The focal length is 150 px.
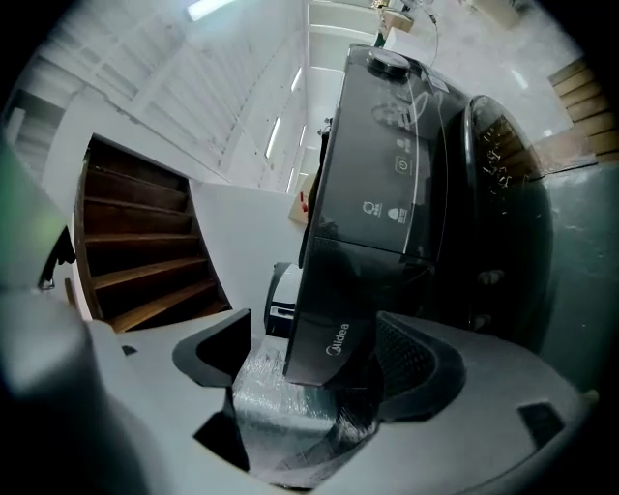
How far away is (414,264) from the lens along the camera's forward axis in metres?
0.128

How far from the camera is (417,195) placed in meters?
0.123

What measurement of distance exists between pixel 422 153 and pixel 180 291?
1.636m

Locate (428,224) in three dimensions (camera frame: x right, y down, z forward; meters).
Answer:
(0.120, -0.020, 0.124)

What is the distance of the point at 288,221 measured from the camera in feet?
5.037

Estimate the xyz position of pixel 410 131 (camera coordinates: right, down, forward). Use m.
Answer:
(0.109, -0.123, 0.118)

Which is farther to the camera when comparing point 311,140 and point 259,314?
point 311,140

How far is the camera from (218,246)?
1469 millimetres

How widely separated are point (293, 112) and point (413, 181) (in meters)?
5.966

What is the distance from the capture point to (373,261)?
129mm

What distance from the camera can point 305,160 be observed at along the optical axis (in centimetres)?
605.2

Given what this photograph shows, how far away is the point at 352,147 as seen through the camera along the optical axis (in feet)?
0.407

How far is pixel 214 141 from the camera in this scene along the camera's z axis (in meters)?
1.717

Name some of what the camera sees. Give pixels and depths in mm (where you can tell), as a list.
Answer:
- detergent drawer (334,329): 137 mm
- round door (503,194)

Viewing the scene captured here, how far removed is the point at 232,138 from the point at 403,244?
2.987 meters

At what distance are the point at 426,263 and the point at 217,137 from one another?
2.799 metres

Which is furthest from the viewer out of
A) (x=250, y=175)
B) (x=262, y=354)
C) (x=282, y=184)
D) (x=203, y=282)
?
(x=282, y=184)

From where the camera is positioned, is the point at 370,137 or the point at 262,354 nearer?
the point at 370,137
